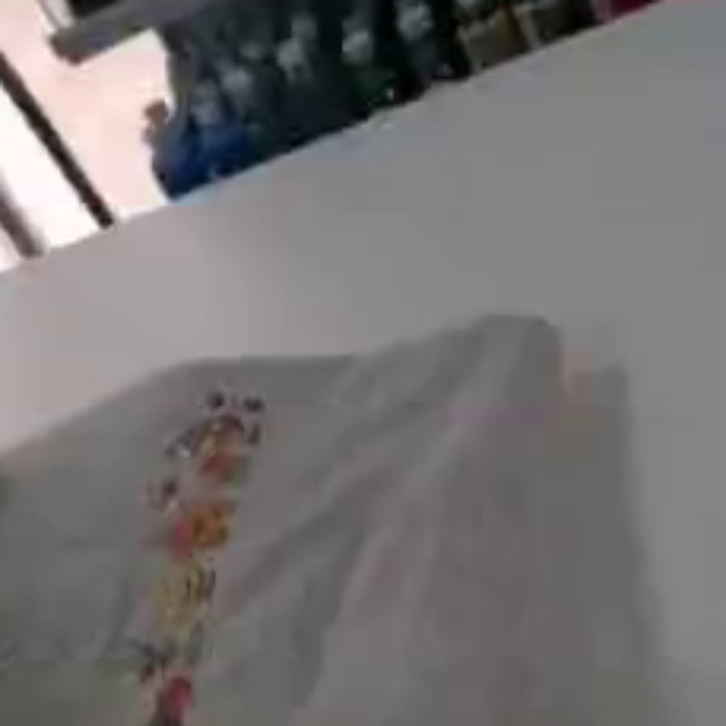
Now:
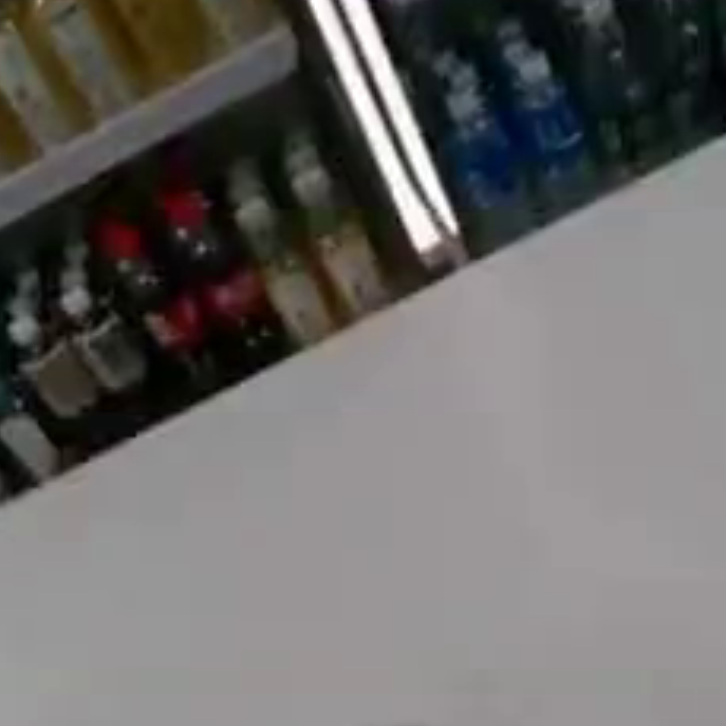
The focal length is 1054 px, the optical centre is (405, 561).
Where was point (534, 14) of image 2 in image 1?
out of view
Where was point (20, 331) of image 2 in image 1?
out of view
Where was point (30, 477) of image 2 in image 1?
hidden
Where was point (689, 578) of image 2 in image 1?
out of view
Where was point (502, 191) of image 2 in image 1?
out of view
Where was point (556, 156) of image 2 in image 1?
out of view
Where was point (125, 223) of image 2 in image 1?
out of view
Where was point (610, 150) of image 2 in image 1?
out of view
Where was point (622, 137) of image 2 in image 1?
out of view
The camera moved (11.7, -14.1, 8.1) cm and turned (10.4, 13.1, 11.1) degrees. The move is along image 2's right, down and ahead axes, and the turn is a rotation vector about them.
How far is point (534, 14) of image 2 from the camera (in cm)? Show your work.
In image 1: out of view, so can't triangulate
Depth by eye ≈ 117.8 cm
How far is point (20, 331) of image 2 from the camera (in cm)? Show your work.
In image 1: out of view, so can't triangulate
Depth by eye ≈ 116.6 cm
